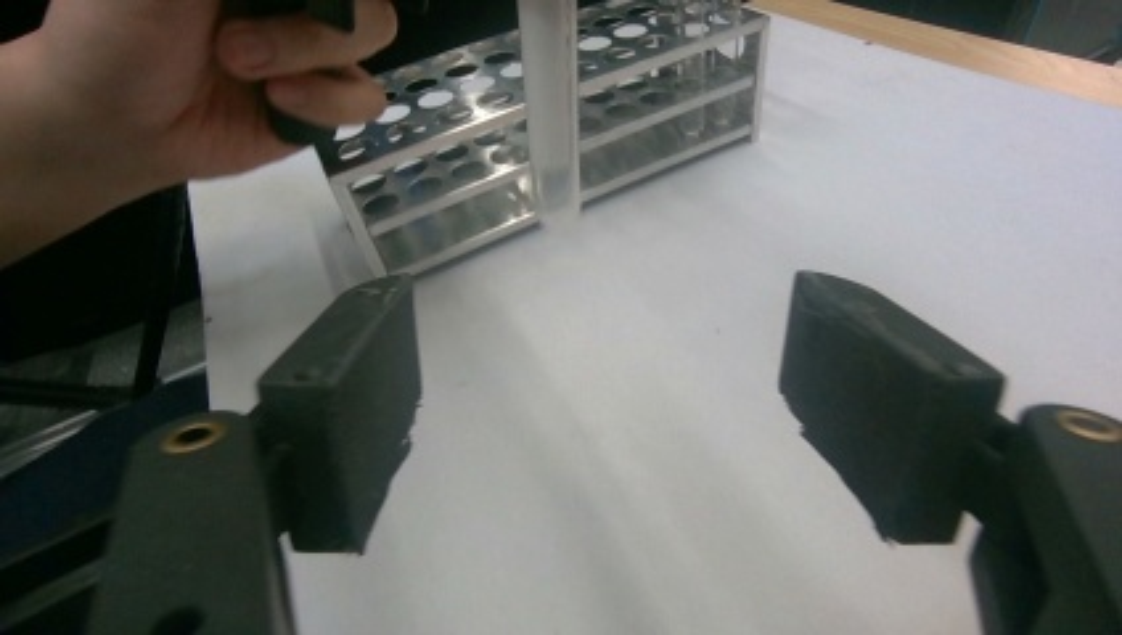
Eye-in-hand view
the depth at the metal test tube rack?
~31.0 cm

